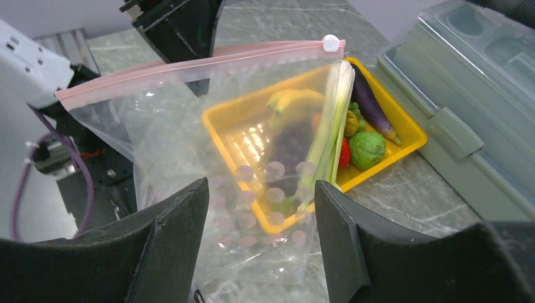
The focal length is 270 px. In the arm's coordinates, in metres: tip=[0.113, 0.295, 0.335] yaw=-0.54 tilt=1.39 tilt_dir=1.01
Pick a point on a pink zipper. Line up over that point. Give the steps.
Pink zipper: at (299, 47)
Where the gripper would land: (243, 263)
Error right in the image ≈ 0.034 m
Error up in the image ≈ 0.147 m
Image right, in the arm's axes = (cos(yaw), sin(yaw)) = (cos(-0.54), sin(-0.54)) = (0.858, -0.514)
Image up, in the arm's axes = (-sin(yaw), cos(yaw)) = (0.514, 0.858)
Move = error right · image right + error up · image up = 0.034 · (0.858, -0.514) + 0.147 · (0.514, 0.858) = (0.105, 0.109) m
Goal = tip + move = (0.113, 0.295) + (0.105, 0.109) = (0.218, 0.404) m
Distance to move = √(0.105² + 0.109²) = 0.151 m
Already lined up (within 0.02 m)? 0.151 ≥ 0.02, so no
